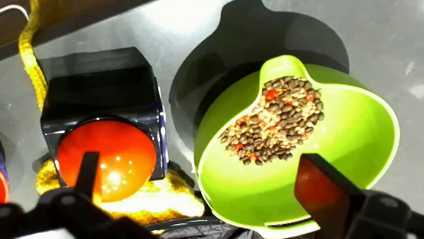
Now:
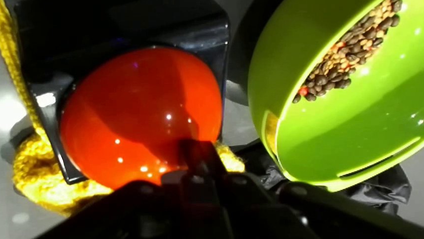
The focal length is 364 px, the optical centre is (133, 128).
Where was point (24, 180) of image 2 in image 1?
[41, 186]
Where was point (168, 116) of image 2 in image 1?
[116, 159]
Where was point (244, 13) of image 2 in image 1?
[202, 98]
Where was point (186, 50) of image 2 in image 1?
[131, 122]
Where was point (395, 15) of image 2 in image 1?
[321, 112]
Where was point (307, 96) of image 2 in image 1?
[256, 161]
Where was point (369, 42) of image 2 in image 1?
[302, 129]
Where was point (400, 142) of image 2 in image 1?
hidden
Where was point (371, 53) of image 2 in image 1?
[306, 136]
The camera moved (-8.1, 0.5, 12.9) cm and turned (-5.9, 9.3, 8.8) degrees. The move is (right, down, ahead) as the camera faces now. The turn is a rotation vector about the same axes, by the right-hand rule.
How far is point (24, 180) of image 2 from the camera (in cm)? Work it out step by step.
In image 1: (41, 186)
Lens distortion: small
With the camera's turn undone = (41, 186) rotated by (5.9, -9.3, -8.8) degrees = (-15, 169)
Shift in x = -15 - 24 = -39 px
Pixels from centre = -15 - 133 = -148 px
Depth = (focal length * move right - pixels from centre * move ahead) / shift = (364 * (-8.1) - (-148) * 12.9) / (-39) = (-2948.4 - (-1909.2)) / (-39) = -1039.2 / (-39) = 26.6 cm
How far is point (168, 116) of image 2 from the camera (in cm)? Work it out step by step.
In image 1: (116, 159)
Lens distortion: small
With the camera's turn undone = (116, 159) rotated by (5.9, -9.3, -8.8) degrees = (58, 129)
Shift in x = 58 - 168 = -110 px
Pixels from centre = 58 - 133 = -75 px
Depth = (focal length * move right - pixels from centre * move ahead) / shift = (364 * (-8.1) - (-75) * 12.9) / (-110) = (-2948.4 - (-967.5)) / (-110) = -1980.9 / (-110) = 18.0 cm
